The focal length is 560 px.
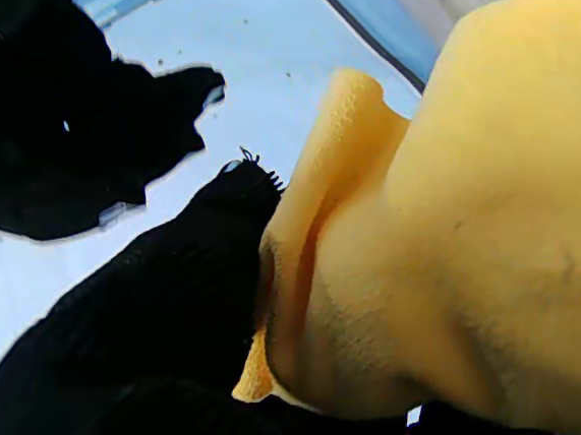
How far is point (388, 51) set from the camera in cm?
63.4

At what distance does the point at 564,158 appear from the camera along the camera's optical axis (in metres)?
0.07

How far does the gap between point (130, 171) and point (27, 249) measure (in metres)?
0.51

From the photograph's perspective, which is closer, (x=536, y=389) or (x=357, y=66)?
(x=536, y=389)

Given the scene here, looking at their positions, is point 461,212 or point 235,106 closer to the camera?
point 461,212

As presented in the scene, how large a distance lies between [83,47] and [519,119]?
0.592 ft

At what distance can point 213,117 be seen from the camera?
0.68 m

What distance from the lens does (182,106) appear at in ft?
0.74

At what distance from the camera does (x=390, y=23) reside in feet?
2.12

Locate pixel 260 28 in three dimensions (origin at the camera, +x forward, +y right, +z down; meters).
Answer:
(0.736, -0.037, -0.250)

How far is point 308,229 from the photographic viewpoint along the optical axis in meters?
0.08

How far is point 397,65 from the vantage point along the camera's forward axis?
62.2 centimetres

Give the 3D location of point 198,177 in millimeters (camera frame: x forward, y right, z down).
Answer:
(631, -100, -45)

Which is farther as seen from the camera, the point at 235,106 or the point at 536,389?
the point at 235,106

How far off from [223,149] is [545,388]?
0.59 metres

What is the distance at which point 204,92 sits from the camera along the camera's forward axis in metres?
0.23
